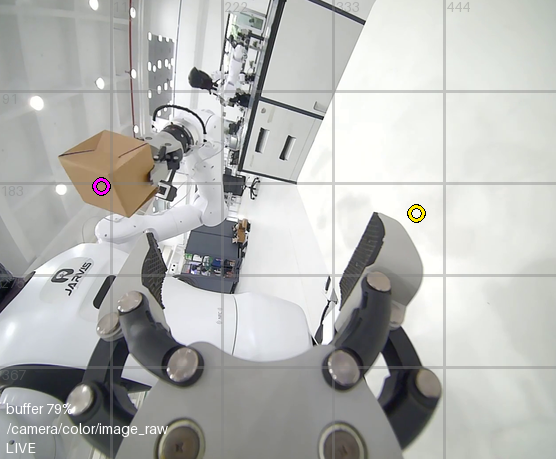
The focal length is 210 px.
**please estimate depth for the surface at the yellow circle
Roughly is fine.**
The surface at the yellow circle sits about 0.33 metres away.

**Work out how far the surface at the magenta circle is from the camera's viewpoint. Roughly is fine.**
Estimated at 0.25 metres.

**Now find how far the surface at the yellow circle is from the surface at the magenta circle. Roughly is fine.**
About 0.45 metres, straight-line.

